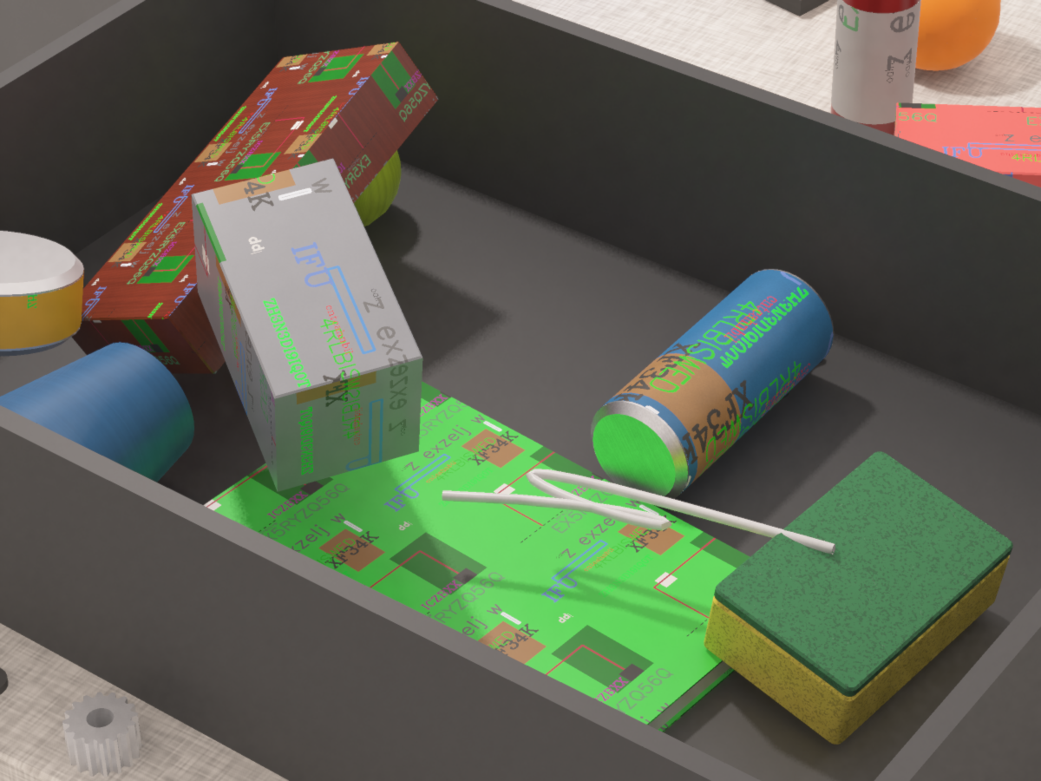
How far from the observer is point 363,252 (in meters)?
1.189

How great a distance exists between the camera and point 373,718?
1077mm

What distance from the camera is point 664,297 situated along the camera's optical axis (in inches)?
55.04

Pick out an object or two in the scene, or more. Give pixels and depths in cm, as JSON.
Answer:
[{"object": "box", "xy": [258, 140], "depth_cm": 134.3}]

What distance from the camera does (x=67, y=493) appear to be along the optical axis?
112.8cm

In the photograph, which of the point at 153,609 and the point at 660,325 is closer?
the point at 153,609

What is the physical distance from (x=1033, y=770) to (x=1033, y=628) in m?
0.087

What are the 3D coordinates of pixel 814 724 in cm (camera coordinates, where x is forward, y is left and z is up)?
(114.5, -12.1, -13.8)

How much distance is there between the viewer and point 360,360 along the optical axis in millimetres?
1155

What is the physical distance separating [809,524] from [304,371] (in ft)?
0.732

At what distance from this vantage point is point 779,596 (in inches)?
45.10

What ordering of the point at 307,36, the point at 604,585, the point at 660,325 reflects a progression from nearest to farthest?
the point at 604,585 < the point at 660,325 < the point at 307,36

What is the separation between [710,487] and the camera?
1279mm

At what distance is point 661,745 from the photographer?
3.225 feet

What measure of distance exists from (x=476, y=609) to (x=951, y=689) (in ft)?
0.672

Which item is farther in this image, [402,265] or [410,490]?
[402,265]

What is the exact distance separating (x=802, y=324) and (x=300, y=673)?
1.092 ft

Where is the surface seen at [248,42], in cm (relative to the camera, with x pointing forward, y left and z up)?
(149.2, 14.6, 18.7)
